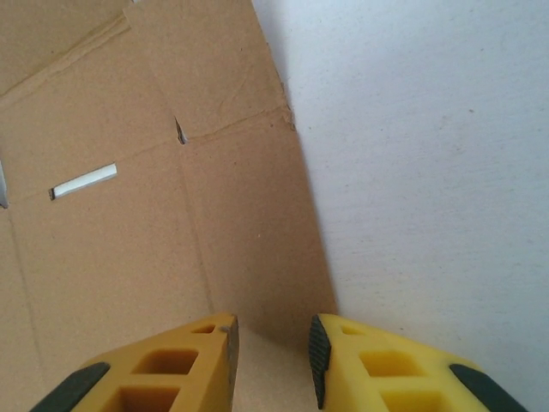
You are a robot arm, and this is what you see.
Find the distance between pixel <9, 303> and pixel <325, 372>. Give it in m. 0.149 m
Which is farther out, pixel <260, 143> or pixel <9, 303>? pixel <9, 303>
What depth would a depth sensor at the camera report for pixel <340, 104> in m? 0.086 m
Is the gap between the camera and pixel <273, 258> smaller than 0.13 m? yep
